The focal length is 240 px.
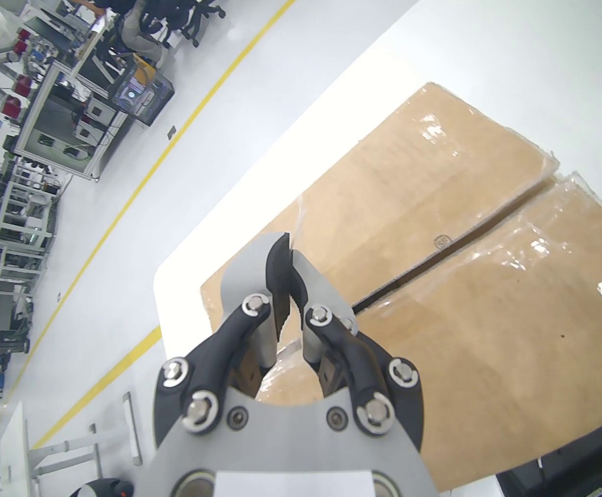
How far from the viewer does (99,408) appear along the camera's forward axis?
67.77 inches

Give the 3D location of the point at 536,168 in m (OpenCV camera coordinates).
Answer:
(0.146, -0.049, 0.142)

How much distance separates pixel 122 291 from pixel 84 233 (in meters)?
1.465

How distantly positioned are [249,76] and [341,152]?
172.3 centimetres

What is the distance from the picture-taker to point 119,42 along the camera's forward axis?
231.3 cm

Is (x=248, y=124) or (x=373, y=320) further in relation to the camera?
(x=248, y=124)

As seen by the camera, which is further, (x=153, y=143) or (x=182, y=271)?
(x=153, y=143)

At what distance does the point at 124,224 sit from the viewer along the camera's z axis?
2.129m

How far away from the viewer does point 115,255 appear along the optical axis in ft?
6.851

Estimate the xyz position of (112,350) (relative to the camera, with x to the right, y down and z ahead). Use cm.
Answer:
(-156.2, 84.2, 178.2)

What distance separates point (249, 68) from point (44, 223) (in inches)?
163.59

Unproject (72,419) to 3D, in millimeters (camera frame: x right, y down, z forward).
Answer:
(-2203, 1650, 1923)

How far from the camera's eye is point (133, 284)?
1820mm

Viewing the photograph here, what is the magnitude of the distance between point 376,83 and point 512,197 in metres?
0.363

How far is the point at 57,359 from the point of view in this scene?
235.3 cm

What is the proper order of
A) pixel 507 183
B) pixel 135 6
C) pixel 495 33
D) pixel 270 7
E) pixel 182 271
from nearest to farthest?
pixel 507 183
pixel 495 33
pixel 182 271
pixel 270 7
pixel 135 6

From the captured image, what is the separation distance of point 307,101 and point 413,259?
1.456 metres

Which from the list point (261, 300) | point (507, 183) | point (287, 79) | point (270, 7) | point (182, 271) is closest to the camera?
point (261, 300)

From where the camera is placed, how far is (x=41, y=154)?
2298 mm

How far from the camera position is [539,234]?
0.135 meters

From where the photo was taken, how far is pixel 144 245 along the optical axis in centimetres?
186.4

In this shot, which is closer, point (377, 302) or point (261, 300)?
point (261, 300)

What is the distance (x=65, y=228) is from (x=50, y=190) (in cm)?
123.2
